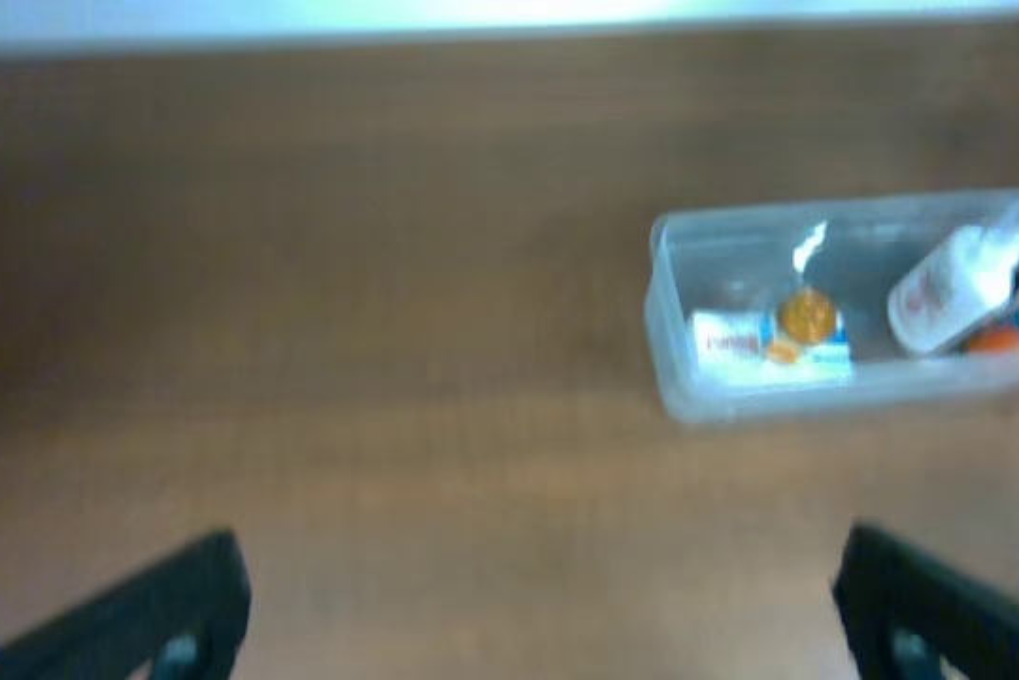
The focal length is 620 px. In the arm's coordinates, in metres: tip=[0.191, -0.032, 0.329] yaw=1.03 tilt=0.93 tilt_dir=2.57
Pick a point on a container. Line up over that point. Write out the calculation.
Container: pixel (738, 255)
Spot straight below the gripper: (519, 629)
Gap right in the image ≈ 0.161 m
Gap up in the image ≈ 0.264 m
Image right, in the arm's axes = (cos(yaw), sin(yaw)) = (cos(1.03), sin(1.03)) = (0.515, 0.857)
Image up, in the arm's axes = (-sin(yaw), cos(yaw)) = (-0.857, 0.515)
Move = gap right · image right + gap up · image up = 0.161 · (0.515, 0.857) + 0.264 · (-0.857, 0.515) = (-0.143, 0.274) m
New position = tip + move = (0.191, -0.032) + (-0.143, 0.274) = (0.048, 0.242) m
Length of the move = √((-0.143)² + 0.274²) = 0.309 m
Lined up before the move (within 0.02 m)? 0.309 ≥ 0.02, so no
